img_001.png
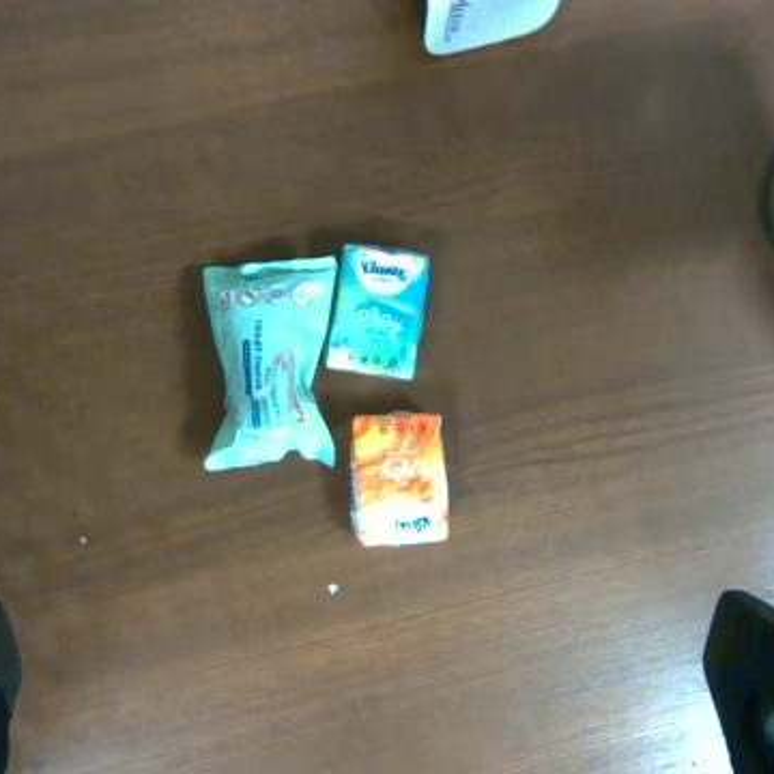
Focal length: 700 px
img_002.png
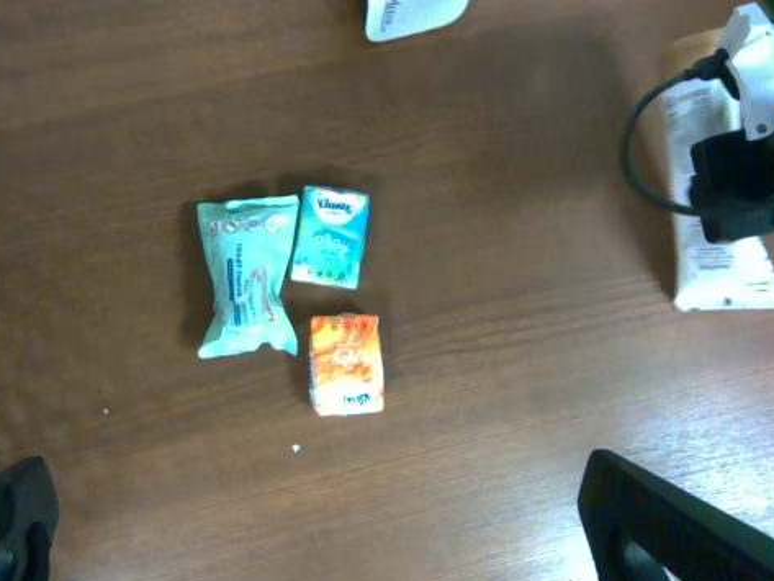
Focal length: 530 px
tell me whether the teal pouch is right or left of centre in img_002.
Left.
